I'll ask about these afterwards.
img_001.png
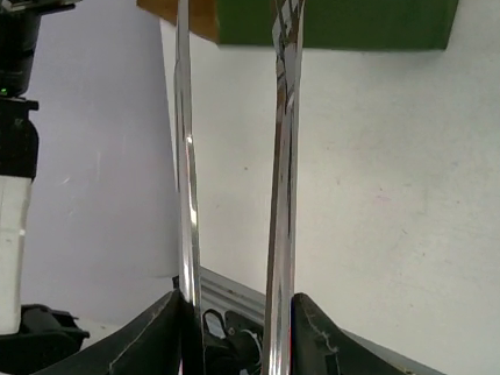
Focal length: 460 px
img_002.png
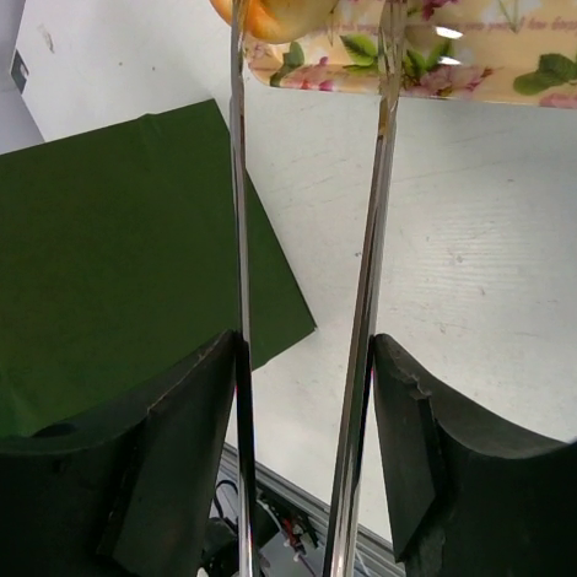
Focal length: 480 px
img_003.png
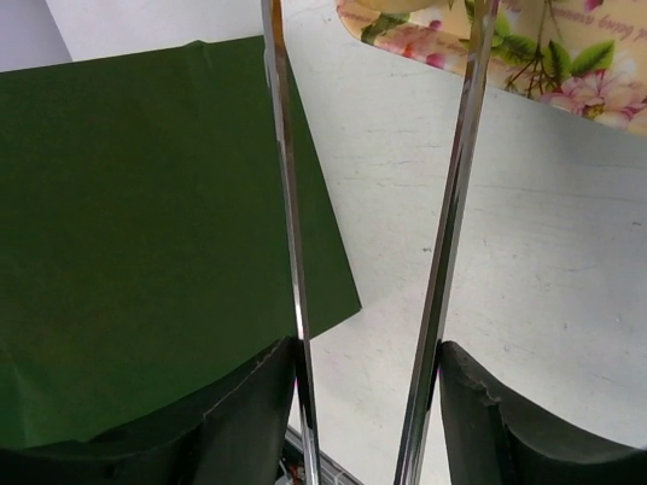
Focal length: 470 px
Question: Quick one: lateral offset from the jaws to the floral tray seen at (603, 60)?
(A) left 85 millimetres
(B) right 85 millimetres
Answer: B

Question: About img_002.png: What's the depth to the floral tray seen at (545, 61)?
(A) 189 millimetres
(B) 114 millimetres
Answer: A

